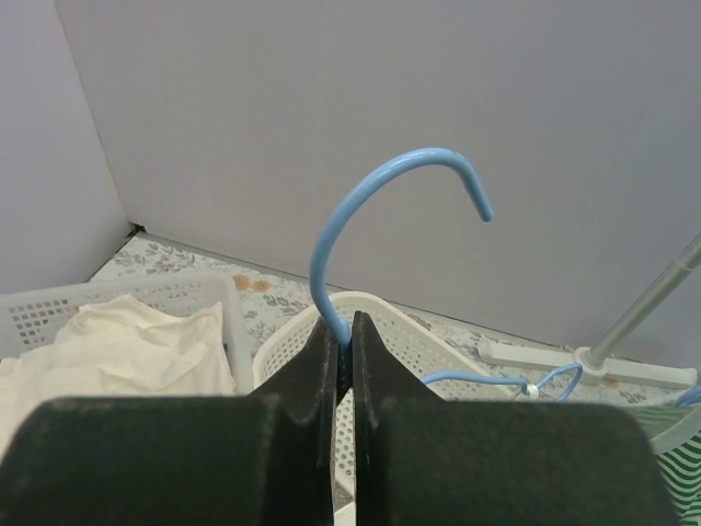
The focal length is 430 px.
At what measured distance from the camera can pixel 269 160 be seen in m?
0.668

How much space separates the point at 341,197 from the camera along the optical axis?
2.229ft

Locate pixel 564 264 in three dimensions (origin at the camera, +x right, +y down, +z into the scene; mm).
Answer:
(327, -5, 655)

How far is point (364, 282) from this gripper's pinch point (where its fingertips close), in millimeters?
639

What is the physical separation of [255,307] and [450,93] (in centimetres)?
45.0

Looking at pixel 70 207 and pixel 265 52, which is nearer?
pixel 265 52

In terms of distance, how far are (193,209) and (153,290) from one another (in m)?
0.212

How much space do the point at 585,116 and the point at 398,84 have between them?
0.753 ft

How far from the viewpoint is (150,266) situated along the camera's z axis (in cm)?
77.6

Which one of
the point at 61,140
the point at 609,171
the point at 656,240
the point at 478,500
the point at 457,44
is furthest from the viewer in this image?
the point at 61,140

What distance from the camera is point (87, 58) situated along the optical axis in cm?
62.8

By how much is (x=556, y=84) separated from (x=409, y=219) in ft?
0.885

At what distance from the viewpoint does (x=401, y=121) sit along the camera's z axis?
0.574 meters

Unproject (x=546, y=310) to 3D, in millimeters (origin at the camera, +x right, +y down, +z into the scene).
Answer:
(329, 72, 722)

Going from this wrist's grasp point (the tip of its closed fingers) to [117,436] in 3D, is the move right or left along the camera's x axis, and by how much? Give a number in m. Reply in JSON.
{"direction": "left", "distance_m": 0.016}

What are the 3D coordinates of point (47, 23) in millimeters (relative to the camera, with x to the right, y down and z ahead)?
(-414, -333, 581)

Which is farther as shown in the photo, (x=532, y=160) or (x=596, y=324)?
(x=596, y=324)

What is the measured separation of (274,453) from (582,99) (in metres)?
0.581

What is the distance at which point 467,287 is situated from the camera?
733mm

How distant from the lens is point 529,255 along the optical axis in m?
0.660

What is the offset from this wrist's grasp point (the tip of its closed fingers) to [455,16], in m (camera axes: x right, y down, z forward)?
(0.119, -0.301, 0.330)

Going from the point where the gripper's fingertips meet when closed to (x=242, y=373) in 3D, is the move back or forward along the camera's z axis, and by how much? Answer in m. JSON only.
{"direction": "forward", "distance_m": 0.378}

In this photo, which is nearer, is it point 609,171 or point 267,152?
point 609,171

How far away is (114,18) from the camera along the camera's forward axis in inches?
22.77

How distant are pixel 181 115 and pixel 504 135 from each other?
1.553ft

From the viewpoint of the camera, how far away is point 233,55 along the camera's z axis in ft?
1.881

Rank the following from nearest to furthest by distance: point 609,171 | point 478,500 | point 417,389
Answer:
1. point 478,500
2. point 417,389
3. point 609,171
